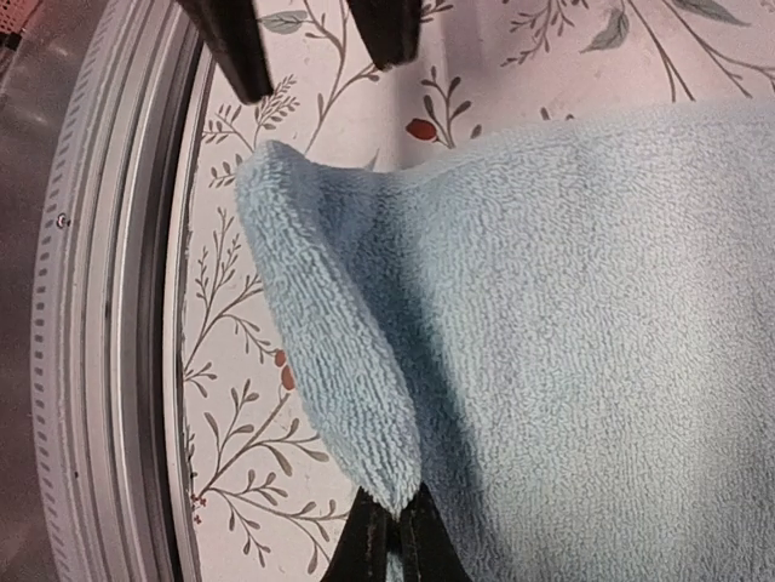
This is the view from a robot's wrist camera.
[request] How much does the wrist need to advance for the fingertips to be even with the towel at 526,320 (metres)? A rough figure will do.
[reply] About 0.02 metres.
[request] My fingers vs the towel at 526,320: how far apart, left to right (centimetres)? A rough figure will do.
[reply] 3 centimetres right.
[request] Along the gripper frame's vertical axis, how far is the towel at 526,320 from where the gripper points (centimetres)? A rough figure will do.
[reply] 4 centimetres up.
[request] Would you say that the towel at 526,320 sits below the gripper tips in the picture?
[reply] No.
